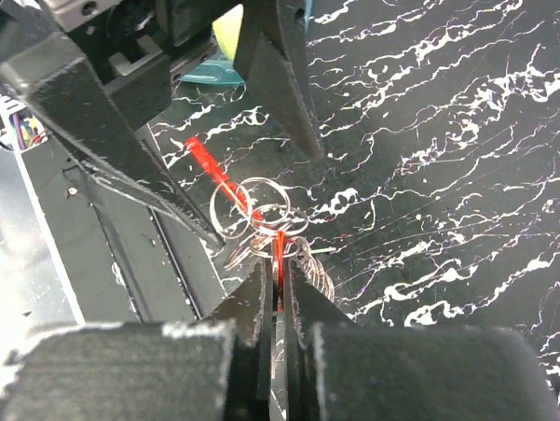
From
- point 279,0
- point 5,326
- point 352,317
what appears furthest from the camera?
point 5,326

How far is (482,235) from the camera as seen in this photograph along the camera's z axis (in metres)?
0.45

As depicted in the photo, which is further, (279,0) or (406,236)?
(406,236)

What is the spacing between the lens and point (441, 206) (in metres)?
0.46

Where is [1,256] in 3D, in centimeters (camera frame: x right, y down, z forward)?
(-34.4, 5.6, 44.7)

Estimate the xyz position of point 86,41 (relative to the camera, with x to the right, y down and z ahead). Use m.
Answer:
(-0.073, -0.064, 0.137)

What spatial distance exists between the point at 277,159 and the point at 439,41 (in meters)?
0.29

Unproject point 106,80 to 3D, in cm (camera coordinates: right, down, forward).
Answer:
(-7.5, -5.6, 15.6)

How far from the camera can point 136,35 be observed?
0.505 feet

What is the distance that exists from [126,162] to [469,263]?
0.43 meters

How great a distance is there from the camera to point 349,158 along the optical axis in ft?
1.56

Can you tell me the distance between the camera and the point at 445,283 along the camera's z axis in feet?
1.45

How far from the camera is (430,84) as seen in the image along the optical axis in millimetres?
497

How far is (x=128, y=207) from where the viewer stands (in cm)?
45.9

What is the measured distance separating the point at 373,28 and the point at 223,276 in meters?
0.40

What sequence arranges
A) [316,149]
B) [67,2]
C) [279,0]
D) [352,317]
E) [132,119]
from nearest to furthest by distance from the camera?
1. [352,317]
2. [67,2]
3. [279,0]
4. [132,119]
5. [316,149]

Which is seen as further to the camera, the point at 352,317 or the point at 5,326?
the point at 5,326

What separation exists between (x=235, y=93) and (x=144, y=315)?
306 millimetres

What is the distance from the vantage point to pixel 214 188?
46.8cm

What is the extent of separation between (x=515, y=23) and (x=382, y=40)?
0.647 feet

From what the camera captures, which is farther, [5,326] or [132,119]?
[5,326]

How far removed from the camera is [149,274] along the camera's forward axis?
441mm

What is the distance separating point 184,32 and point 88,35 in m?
0.04
